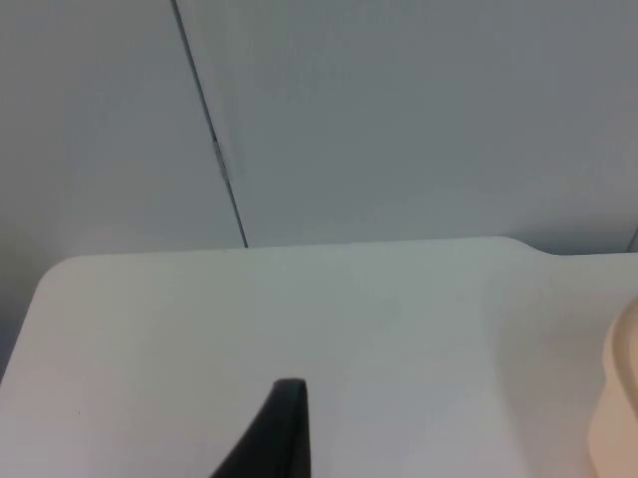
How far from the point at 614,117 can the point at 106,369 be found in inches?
19.47

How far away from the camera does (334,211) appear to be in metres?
0.605

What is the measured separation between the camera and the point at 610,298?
1.885 feet

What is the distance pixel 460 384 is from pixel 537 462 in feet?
0.277

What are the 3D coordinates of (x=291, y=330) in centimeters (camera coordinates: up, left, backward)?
(-7.6, 2.9, -57.7)

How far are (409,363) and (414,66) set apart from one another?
0.253 metres

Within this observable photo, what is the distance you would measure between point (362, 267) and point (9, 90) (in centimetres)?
34.9

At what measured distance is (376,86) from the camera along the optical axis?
487mm

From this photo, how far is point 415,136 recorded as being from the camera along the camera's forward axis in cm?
52.8

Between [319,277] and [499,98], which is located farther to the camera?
[319,277]

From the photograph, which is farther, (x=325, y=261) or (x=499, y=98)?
(x=325, y=261)

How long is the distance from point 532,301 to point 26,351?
1.578 ft

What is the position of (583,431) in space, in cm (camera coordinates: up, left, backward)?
(-14.5, -20.8, -49.1)

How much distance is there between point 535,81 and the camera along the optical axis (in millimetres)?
483

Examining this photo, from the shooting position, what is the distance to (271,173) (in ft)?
1.849

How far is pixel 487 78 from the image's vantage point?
48.1 centimetres

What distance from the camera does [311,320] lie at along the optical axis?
0.583m

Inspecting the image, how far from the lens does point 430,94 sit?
0.493 m

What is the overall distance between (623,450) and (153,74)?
430 mm

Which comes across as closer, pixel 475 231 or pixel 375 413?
pixel 375 413

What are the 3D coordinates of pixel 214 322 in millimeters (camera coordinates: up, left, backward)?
(-70, 104, -590)
